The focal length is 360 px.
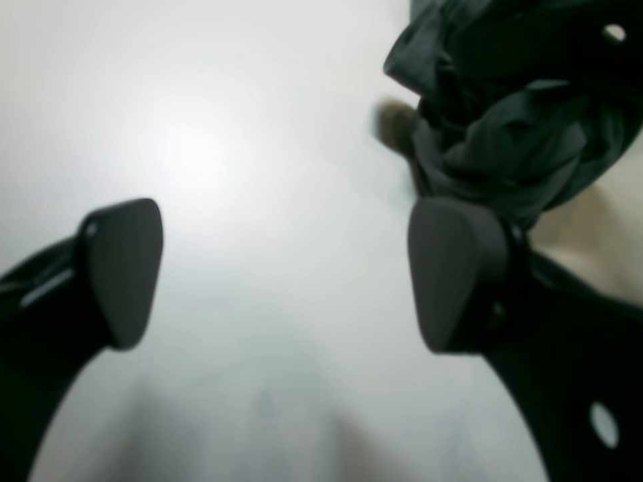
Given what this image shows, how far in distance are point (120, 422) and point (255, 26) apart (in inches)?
10.47

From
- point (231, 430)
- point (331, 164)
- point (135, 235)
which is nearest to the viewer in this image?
point (135, 235)

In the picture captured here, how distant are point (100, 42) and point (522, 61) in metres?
0.242

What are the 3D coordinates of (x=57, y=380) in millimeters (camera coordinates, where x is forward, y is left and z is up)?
(63, 49, -26)

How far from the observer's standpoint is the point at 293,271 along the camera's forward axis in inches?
7.99

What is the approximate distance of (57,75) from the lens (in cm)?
20.6

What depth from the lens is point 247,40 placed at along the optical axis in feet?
0.843

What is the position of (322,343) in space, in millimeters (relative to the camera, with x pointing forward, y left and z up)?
(193, 0, -54)

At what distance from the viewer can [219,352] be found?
0.581 ft

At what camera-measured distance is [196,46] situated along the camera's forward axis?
9.56 inches

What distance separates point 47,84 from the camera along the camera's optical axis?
0.202m

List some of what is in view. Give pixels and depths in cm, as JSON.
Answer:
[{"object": "bunched t-shirt", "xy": [510, 146], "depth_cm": 18.9}]

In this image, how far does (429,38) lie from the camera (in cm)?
20.7

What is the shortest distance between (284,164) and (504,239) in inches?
6.90

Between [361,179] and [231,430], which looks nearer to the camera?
[231,430]

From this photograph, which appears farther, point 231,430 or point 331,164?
point 331,164

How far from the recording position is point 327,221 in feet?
0.724

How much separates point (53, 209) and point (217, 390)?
0.416 feet
